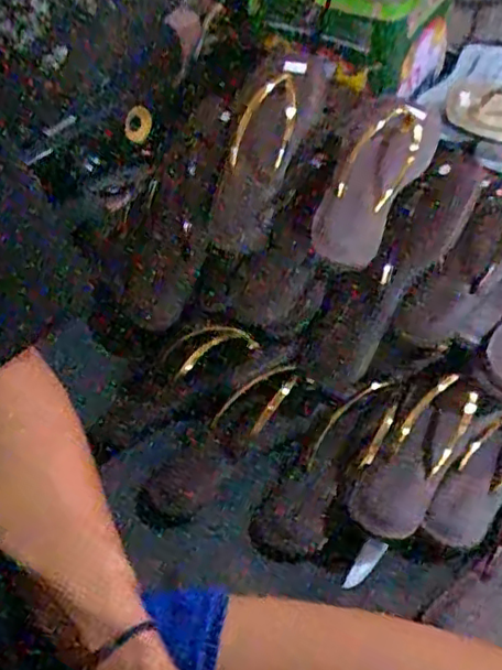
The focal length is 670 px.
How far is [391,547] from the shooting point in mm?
611

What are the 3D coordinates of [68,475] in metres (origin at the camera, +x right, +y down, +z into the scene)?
(-0.103, 0.079, 0.384)

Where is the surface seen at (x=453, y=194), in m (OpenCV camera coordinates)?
(0.199, -0.138, 0.658)

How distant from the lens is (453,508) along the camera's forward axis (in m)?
0.616

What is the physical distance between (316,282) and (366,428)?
0.516 ft

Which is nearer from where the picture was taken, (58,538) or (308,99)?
(58,538)

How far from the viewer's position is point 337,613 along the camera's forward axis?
0.415 metres

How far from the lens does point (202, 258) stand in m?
0.724

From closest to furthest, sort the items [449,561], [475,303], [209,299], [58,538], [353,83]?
[58,538]
[449,561]
[475,303]
[209,299]
[353,83]

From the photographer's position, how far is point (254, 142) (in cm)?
71.8

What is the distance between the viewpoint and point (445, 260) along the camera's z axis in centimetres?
65.6

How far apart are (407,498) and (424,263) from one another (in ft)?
0.744

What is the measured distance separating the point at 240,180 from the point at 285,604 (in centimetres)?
44.8

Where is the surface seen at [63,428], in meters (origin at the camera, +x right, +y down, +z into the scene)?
(-0.110, 0.054, 0.397)

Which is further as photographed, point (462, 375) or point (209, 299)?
point (209, 299)

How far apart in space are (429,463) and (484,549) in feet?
0.293

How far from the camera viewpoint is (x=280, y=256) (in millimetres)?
709

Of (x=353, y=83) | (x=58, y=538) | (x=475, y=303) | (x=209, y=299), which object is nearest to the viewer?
(x=58, y=538)

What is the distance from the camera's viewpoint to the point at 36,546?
37.1cm

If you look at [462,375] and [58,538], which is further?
[462,375]

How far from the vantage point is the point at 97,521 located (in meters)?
0.378

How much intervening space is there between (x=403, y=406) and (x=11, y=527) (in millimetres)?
396

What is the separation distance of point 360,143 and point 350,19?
0.299 m
